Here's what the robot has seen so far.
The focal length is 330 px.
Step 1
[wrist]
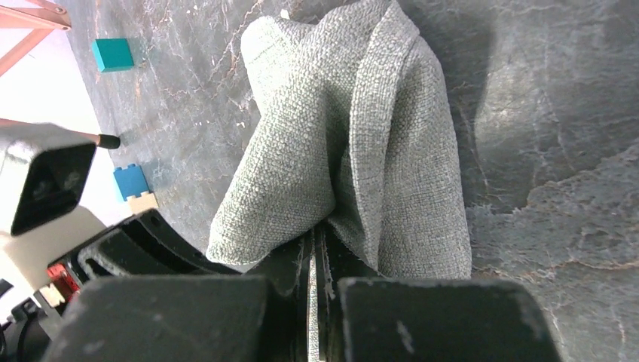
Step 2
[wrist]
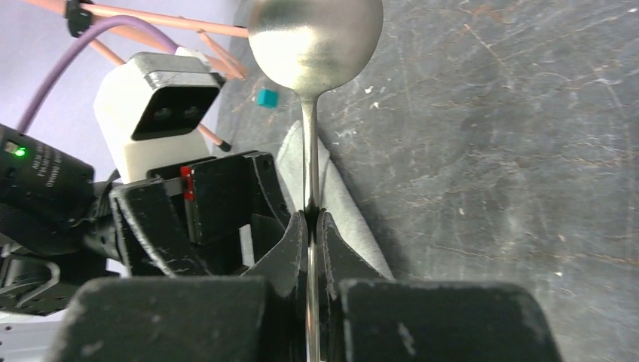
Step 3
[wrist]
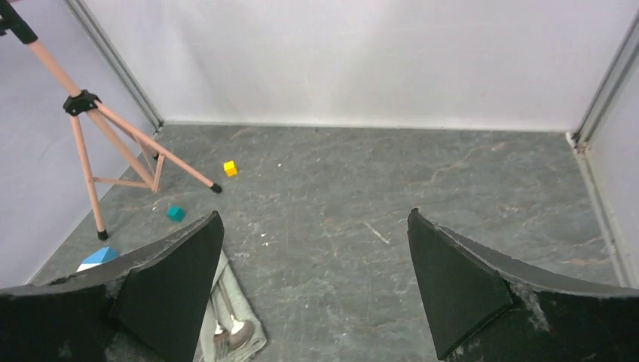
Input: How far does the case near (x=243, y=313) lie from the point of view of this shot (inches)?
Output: Approx. 21.7 inches.
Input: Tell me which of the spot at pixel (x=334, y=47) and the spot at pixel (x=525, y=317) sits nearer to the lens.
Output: The spot at pixel (x=525, y=317).
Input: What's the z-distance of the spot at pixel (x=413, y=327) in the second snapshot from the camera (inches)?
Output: Approx. 1.2 inches.
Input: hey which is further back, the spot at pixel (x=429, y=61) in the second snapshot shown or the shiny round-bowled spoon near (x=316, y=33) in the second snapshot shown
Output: The spot at pixel (x=429, y=61) in the second snapshot shown.
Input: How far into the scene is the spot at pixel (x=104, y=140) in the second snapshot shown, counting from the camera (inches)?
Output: Approx. 28.1 inches.
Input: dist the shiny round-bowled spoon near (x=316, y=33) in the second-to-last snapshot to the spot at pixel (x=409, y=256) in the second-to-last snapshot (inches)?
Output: Approx. 9.8 inches.
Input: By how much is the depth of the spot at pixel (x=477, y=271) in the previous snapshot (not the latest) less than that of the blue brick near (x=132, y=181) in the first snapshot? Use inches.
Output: 5.6 inches.
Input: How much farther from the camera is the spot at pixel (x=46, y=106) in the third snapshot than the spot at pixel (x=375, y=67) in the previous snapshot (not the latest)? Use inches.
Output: 16.0 inches.
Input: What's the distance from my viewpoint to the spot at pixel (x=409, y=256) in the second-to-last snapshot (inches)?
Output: Approx. 12.2 inches.
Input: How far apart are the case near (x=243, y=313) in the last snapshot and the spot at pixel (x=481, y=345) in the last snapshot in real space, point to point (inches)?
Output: Approx. 20.8 inches.
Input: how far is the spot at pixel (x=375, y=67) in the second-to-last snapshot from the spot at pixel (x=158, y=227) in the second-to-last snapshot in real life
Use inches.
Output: Approx. 12.3 inches.
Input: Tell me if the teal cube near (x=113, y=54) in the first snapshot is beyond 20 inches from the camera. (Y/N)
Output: N.
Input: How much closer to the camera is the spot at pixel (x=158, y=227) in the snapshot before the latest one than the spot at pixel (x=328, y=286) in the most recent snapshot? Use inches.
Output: 16.7 inches.
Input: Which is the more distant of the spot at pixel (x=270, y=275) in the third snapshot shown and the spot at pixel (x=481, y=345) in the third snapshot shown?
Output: The spot at pixel (x=270, y=275) in the third snapshot shown.
